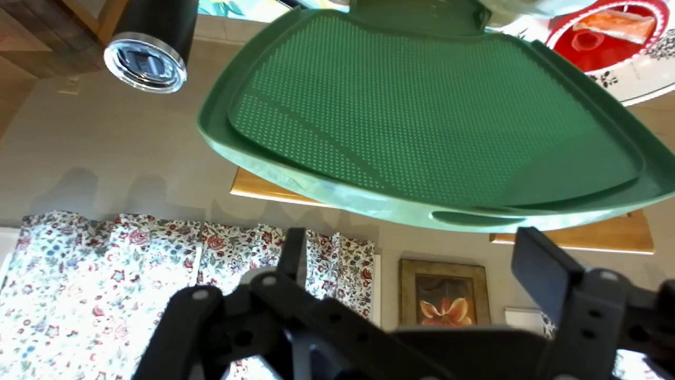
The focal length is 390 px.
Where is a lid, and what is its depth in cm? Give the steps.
Position in the image: (421, 116)
Endpoints: (198, 116), (634, 116)
Span in the image = 634 - 198 = 436 px
True span ~ 27.3 cm
Distance = focal length * true span / span in the image = 390 * 27.3 / 436 = 24.4 cm
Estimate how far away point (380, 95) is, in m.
0.25
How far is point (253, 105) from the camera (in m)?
0.22
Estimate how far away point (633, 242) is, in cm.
105.8
